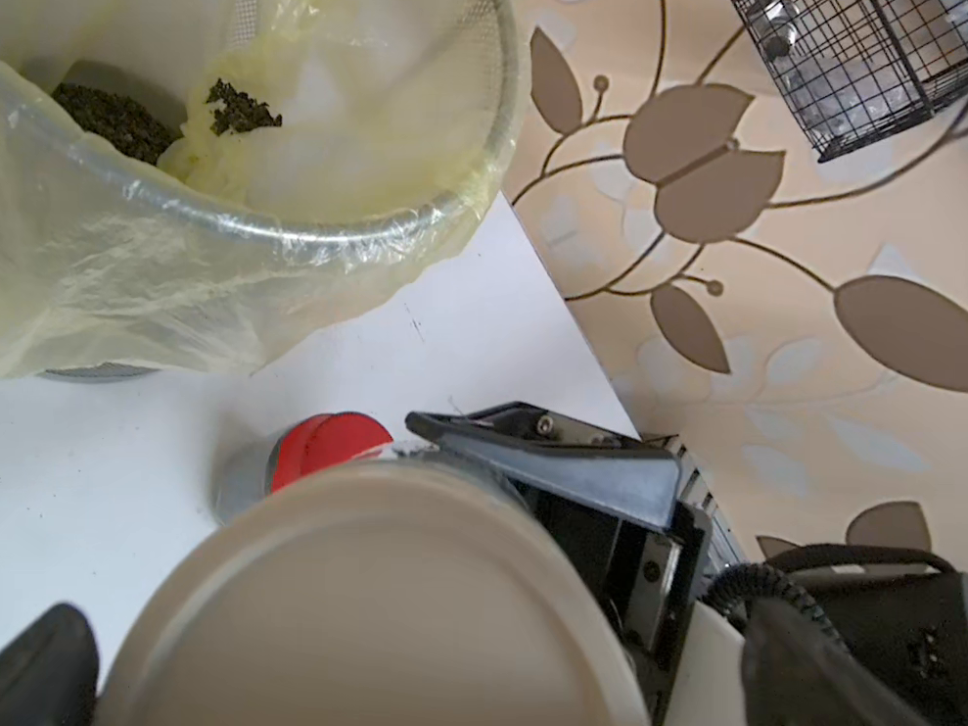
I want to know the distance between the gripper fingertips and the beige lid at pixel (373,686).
About 1.3 centimeters from the beige lid at pixel (373,686).
